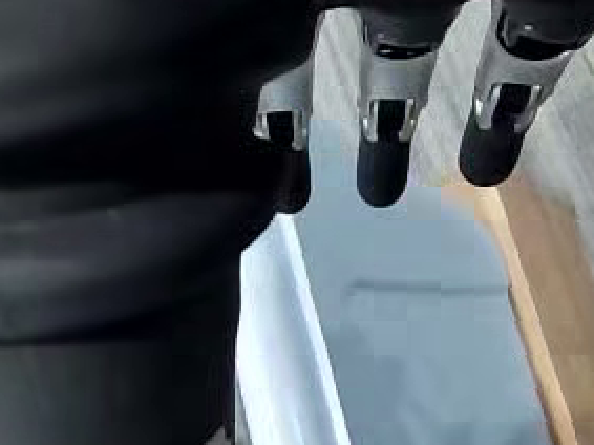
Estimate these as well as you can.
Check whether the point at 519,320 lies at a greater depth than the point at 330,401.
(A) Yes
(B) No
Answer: A
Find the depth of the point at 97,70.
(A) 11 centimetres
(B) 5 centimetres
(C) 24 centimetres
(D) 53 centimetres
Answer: B
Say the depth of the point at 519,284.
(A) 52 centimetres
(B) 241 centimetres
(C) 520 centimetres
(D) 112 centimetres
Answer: A
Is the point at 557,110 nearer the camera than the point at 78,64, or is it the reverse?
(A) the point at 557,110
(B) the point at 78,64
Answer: B
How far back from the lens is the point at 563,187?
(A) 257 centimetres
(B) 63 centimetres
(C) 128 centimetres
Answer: B
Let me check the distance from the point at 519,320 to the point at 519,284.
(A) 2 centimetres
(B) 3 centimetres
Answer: B
